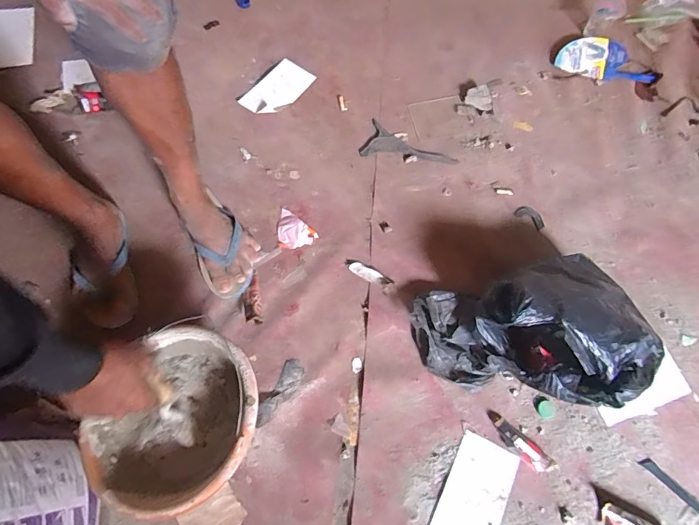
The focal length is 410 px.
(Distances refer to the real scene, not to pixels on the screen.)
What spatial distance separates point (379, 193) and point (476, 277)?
0.892 ft

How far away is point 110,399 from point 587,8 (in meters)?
1.294

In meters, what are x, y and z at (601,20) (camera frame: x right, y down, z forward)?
(0.614, -0.590, 1.001)

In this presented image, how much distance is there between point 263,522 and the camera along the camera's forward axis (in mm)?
672

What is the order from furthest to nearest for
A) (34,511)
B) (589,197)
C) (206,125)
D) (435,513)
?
(206,125) → (589,197) → (435,513) → (34,511)

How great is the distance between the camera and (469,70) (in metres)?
1.026

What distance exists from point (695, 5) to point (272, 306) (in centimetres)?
119.3

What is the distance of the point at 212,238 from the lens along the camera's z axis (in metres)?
0.799

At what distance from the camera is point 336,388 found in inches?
29.63

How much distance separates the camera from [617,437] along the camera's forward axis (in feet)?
2.305

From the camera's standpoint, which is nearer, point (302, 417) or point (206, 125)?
point (302, 417)

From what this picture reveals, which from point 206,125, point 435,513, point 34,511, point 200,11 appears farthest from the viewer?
point 200,11

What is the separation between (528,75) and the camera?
1003 millimetres

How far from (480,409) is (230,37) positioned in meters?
1.048

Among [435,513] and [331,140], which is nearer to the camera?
[435,513]

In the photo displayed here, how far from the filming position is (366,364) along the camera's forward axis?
763 mm

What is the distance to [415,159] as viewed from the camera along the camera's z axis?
914mm

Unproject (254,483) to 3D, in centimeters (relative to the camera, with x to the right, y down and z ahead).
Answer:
(-16.1, 37.4, 69.6)

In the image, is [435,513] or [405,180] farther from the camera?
[405,180]

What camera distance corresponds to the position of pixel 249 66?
102.3 centimetres

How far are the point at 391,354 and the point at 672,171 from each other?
73.8 cm

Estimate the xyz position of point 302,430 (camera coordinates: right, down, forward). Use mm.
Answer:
(-83, 297, 727)

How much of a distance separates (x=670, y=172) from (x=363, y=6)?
32.93 inches
